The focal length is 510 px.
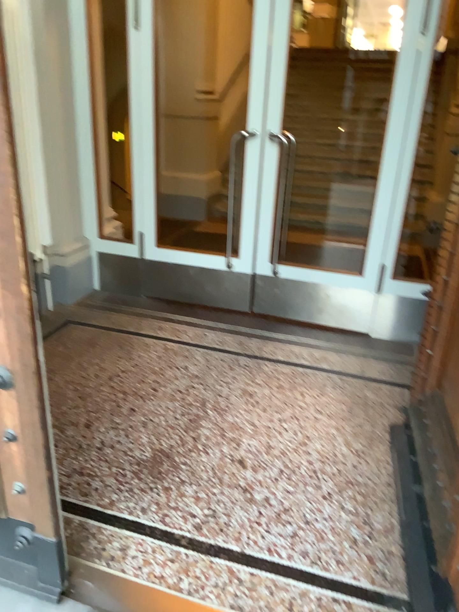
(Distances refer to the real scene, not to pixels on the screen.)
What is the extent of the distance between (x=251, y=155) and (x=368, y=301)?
1229 millimetres

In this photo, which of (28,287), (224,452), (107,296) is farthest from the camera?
(107,296)

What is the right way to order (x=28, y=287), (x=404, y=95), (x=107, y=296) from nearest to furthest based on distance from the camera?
(x=28, y=287)
(x=404, y=95)
(x=107, y=296)

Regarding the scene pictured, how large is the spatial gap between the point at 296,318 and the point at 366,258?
2.13 ft

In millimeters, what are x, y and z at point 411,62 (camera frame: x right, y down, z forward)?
(1014, -1316, 2816)

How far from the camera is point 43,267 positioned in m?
3.47

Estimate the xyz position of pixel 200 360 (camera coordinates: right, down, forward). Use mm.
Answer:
(-166, 368, 3027)

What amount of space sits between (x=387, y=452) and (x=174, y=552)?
1.07 metres

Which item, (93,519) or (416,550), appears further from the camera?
(93,519)

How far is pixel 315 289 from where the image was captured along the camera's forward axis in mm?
3463

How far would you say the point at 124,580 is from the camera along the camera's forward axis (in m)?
1.67

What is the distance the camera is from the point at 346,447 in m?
2.34

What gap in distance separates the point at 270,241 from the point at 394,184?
2.90 ft

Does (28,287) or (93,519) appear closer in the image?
(28,287)

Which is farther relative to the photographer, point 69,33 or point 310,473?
point 69,33

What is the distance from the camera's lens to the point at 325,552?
1.81m

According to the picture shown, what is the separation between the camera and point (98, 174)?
12.1ft

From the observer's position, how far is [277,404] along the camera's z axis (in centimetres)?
266

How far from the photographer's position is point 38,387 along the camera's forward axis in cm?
131

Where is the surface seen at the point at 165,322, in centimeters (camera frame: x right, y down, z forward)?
(-44, 16, 348)

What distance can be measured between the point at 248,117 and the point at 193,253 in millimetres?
991

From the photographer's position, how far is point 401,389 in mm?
2816

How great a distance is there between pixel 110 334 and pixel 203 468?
1370mm
